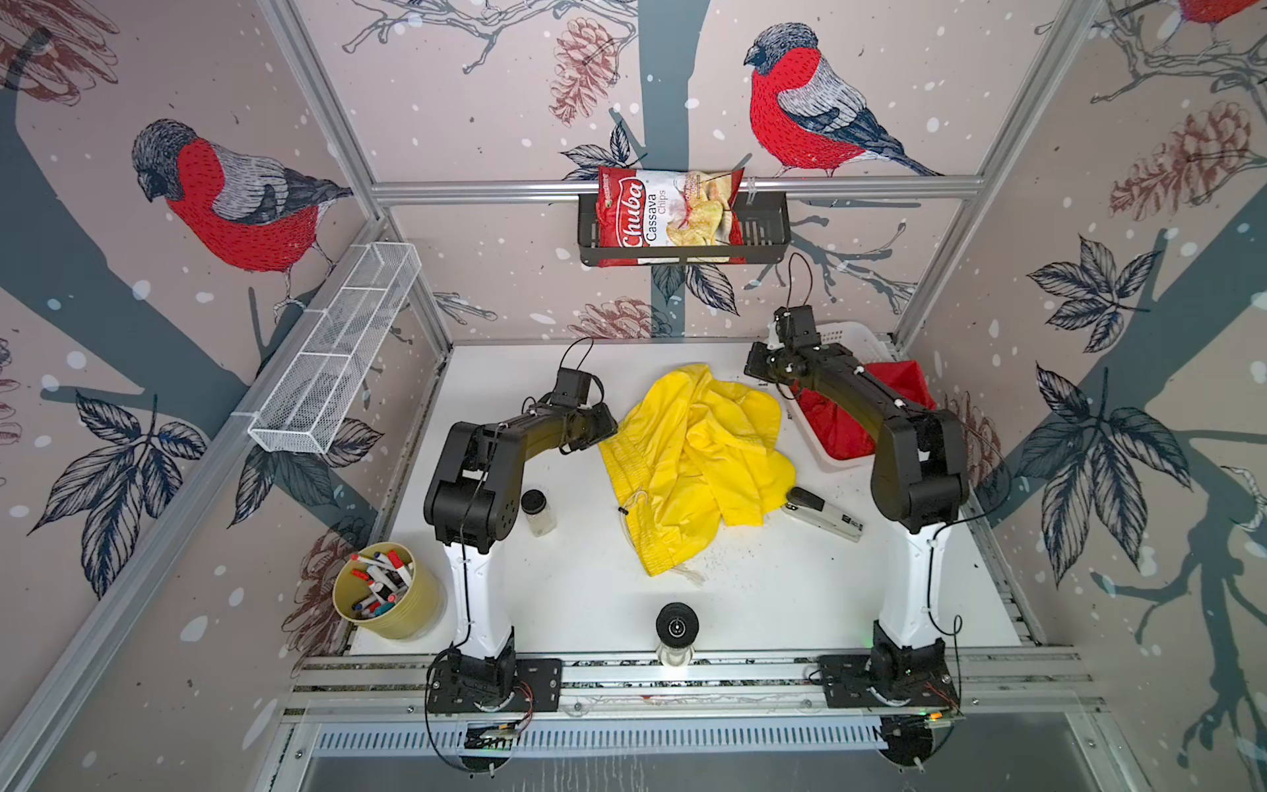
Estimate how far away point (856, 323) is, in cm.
114.0
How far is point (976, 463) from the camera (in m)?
1.010
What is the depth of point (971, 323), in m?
1.007
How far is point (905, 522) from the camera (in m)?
0.577
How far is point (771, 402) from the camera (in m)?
1.087
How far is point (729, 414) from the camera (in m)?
1.047
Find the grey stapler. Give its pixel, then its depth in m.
(798, 501), 0.904 m
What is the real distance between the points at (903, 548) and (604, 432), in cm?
54.1
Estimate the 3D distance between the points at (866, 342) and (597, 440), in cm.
66.2
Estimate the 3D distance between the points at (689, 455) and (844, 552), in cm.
34.0
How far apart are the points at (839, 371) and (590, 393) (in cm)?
59.6
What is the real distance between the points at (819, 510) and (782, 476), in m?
0.097
